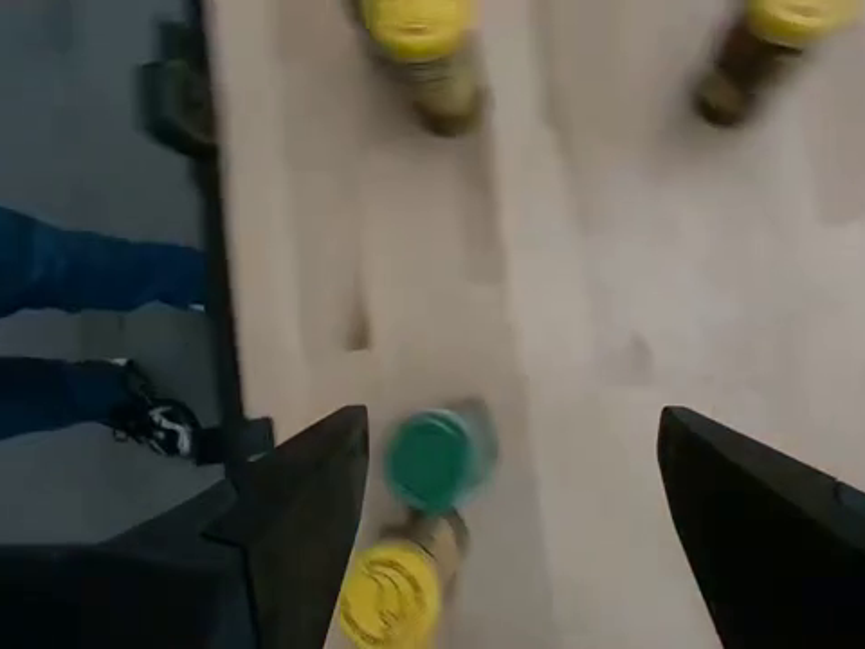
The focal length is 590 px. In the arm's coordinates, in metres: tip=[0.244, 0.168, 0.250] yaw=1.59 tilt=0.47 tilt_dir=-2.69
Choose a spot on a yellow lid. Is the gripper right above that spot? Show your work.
Yellow lid: pixel (417, 27)
Spot straight below the gripper: (561, 384)
Error right in the picture: about -0.062 m
Error up in the picture: about 0.171 m
Picture right, in the arm's axes = (cos(yaw), sin(yaw)) = (cos(1.59), sin(1.59)) = (-0.019, 1.000)
Picture up, in the arm's axes = (-sin(yaw), cos(yaw)) = (-1.000, -0.019)
Move = error right * picture right + error up * picture up = -0.062 * (-0.019, 1.000) + 0.171 * (-1.000, -0.019) = (-0.170, -0.065) m
Goal = tip + move = (0.244, 0.168) + (-0.170, -0.065) = (0.074, 0.103) m
Distance to move = sqrt((-0.170)^2 + (-0.065)^2) = 0.182 m
Lined up (within 0.02 m)? 0.182 >= 0.02, so no
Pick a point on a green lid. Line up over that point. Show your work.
Green lid: pixel (429, 449)
Spot straight below the gripper: (561, 384)
Error right in the picture: about -0.055 m
Error up in the picture: about -0.027 m
Picture right, in the arm's axes = (cos(yaw), sin(yaw)) = (cos(1.59), sin(1.59)) = (-0.019, 1.000)
Picture up, in the arm's axes = (-sin(yaw), cos(yaw)) = (-1.000, -0.019)
Move = error right * picture right + error up * picture up = -0.055 * (-0.019, 1.000) + (-0.027) * (-1.000, -0.019) = (0.028, -0.054) m
Goal = tip + move = (0.244, 0.168) + (0.028, -0.054) = (0.272, 0.114) m
Distance to move = sqrt(0.028^2 + (-0.054)^2) = 0.061 m
Already lined up (within 0.02 m)? 0.061 >= 0.02, so no
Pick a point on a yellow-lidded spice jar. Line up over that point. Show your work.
Yellow-lidded spice jar: pixel (746, 69)
Spot straight below the gripper: (561, 384)
Error right in the picture: about 0.097 m
Error up in the picture: about 0.161 m
Picture right, in the arm's axes = (cos(yaw), sin(yaw)) = (cos(1.59), sin(1.59)) = (-0.019, 1.000)
Picture up, in the arm's axes = (-sin(yaw), cos(yaw)) = (-1.000, -0.019)
Move = error right * picture right + error up * picture up = 0.097 * (-0.019, 1.000) + 0.161 * (-1.000, -0.019) = (-0.163, 0.094) m
Goal = tip + move = (0.244, 0.168) + (-0.163, 0.094) = (0.081, 0.262) m
Distance to move = sqrt((-0.163)^2 + 0.094^2) = 0.188 m
Already lined up (within 0.02 m)? 0.188 >= 0.02, so no
